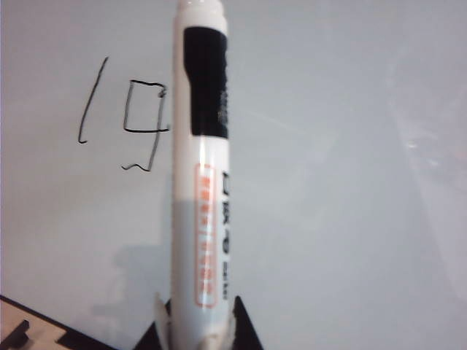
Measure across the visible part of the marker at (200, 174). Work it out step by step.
True size ≈ 1.4 cm
Opposite edges: (174, 174), (228, 174)
Size in pixels = 228 − 174 = 54 px
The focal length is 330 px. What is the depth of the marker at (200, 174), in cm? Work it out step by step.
Depth = focal length × true size ÷ size in pixels = 330 × 1.4 ÷ 54 = 8.6 cm
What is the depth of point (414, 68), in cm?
29.5
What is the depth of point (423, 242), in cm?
37.2
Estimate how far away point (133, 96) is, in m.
0.396
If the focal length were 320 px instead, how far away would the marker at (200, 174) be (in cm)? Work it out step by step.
Depth = focal length × true size ÷ size in pixels = 320 × 1.4 ÷ 54 = 8.3 cm
